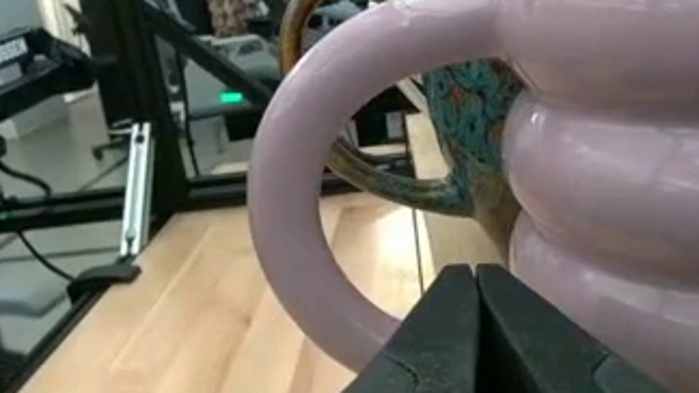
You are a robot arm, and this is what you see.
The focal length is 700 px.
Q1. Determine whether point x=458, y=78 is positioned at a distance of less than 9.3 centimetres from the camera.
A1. no

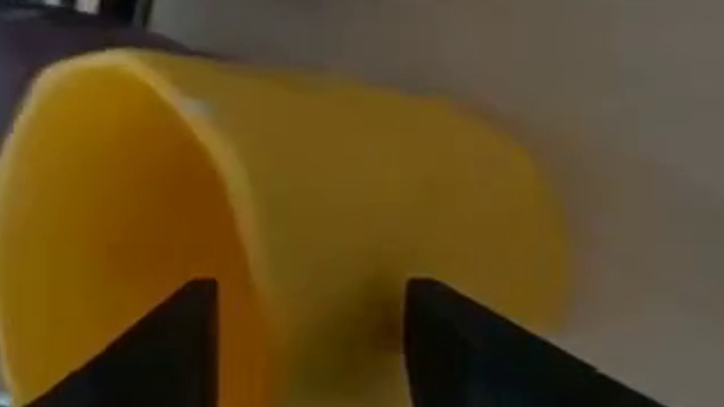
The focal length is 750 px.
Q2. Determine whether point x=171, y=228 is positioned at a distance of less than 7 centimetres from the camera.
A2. no

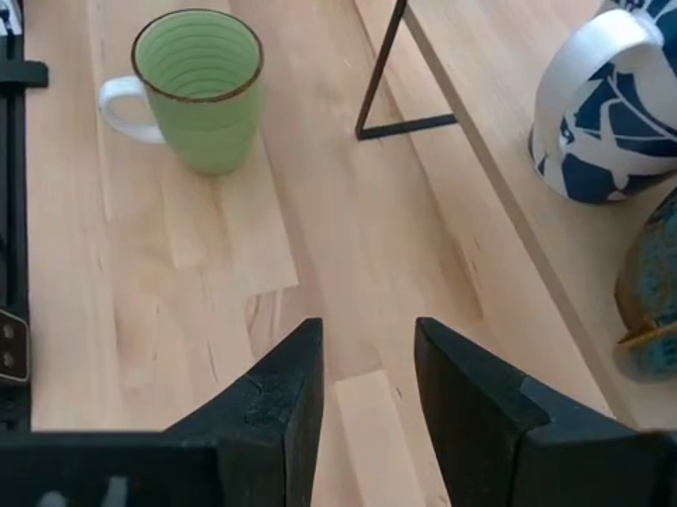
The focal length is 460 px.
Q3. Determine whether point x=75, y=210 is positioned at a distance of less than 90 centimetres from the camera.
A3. yes

